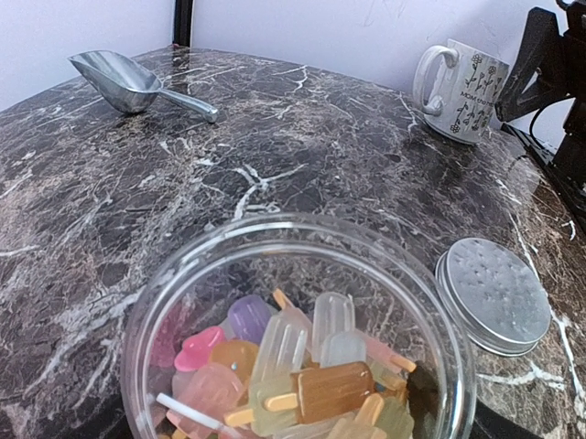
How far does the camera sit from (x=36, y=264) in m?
0.132

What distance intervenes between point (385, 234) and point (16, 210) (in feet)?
0.810

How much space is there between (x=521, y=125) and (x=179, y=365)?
71.4 cm

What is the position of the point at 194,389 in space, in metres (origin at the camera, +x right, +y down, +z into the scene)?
(-0.026, 0.048, 0.078)

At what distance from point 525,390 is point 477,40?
0.580 m

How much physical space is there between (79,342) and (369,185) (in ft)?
0.701

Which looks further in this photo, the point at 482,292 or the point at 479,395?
the point at 482,292

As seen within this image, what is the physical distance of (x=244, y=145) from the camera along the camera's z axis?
25.3 cm

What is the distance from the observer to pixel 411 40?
48.8 cm

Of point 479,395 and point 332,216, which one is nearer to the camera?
point 479,395

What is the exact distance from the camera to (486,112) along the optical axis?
31.4 cm

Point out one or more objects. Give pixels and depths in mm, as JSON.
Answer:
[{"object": "candies", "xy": [311, 384], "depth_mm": 74}]

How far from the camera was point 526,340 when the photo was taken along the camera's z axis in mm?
124

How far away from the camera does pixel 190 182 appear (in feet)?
0.671

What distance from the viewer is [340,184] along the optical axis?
22.8 centimetres

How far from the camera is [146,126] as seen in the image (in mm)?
260

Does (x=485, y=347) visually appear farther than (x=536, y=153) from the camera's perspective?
No

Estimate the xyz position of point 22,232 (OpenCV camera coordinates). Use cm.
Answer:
(-16.1, 0.7, 14.5)
